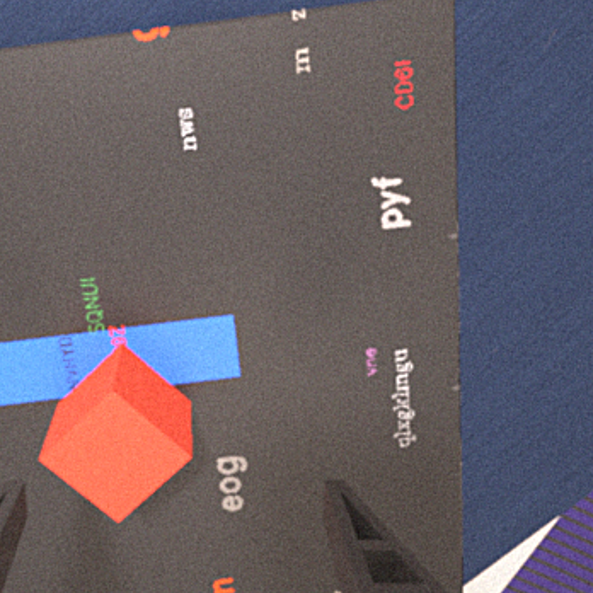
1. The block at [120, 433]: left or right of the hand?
Left
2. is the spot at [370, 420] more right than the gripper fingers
Yep
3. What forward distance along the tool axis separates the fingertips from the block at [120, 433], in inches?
0.8 in
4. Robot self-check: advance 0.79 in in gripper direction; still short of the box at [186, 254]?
Yep
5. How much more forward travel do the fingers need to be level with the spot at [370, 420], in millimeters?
47 mm
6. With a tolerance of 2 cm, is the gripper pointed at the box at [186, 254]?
Nope
